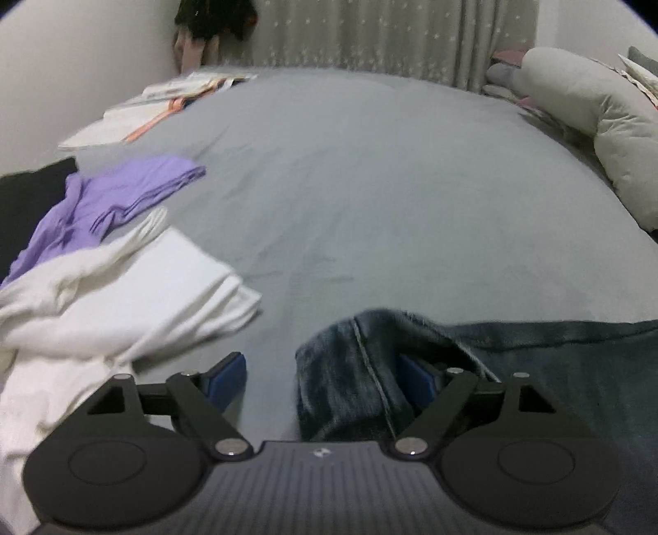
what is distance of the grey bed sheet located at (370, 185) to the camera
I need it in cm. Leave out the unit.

31.4

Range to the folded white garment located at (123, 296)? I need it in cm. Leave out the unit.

17.6

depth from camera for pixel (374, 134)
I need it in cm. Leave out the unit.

43.4

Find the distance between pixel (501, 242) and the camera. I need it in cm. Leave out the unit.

25.4

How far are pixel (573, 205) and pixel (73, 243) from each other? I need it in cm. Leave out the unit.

63.8

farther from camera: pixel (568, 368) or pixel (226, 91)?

pixel (226, 91)

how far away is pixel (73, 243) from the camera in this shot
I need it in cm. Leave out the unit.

22.3

